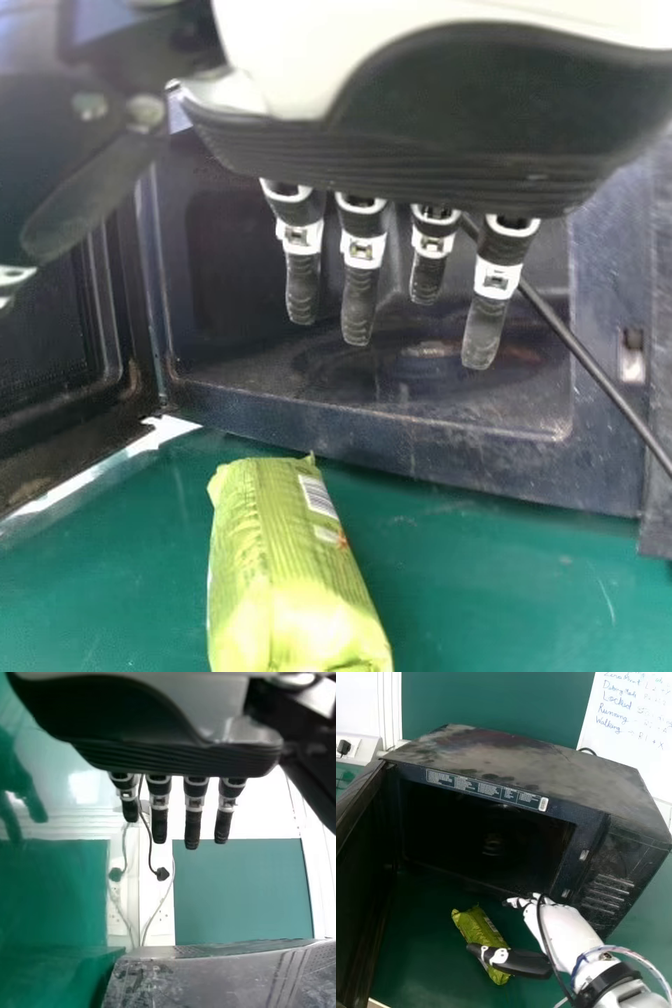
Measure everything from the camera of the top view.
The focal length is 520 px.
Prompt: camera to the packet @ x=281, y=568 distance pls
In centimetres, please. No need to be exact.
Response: 15

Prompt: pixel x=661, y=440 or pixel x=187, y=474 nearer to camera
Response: pixel x=661, y=440

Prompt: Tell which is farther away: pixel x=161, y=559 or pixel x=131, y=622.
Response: pixel x=161, y=559

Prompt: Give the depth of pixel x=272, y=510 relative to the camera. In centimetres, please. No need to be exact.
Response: 18

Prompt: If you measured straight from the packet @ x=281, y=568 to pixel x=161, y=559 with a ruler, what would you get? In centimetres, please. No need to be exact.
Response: 13

